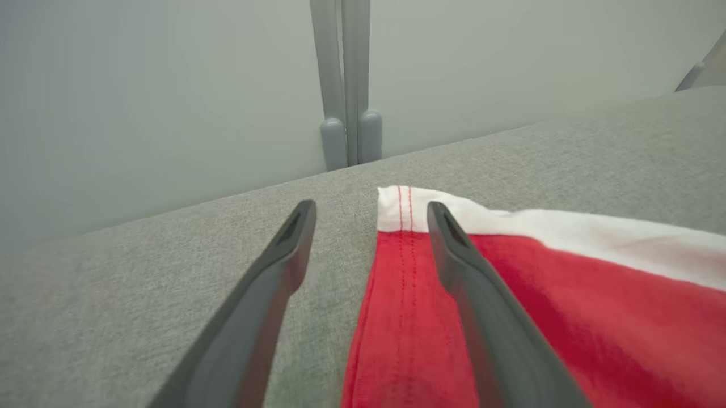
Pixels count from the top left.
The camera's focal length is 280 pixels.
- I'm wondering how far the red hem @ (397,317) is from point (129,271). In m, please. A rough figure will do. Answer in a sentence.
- I get 0.14 meters.
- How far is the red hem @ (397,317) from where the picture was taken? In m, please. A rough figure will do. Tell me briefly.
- Maybe 0.11 meters.
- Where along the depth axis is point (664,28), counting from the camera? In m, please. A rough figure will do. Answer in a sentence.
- I'd estimate 0.52 meters.
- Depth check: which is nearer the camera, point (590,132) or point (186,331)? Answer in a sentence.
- Point (186,331) is the nearer one.
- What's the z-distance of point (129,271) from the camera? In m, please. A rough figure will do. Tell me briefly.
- Around 0.14 meters.
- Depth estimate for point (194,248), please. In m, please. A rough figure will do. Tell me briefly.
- 0.15 meters or so.
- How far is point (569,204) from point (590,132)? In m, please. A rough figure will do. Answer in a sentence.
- My estimate is 0.11 meters.
